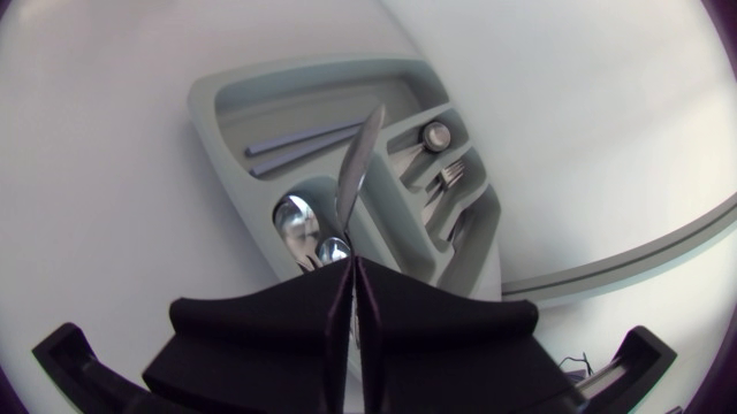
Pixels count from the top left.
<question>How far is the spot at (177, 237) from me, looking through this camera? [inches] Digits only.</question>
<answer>5.1</answer>
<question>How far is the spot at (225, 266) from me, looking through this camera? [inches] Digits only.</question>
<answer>5.7</answer>
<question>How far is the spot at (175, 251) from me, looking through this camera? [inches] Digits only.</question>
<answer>4.9</answer>
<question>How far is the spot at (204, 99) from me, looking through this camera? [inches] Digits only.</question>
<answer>5.2</answer>
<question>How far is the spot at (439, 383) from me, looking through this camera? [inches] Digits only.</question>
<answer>1.3</answer>
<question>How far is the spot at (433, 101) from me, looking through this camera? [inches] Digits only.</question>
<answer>14.8</answer>
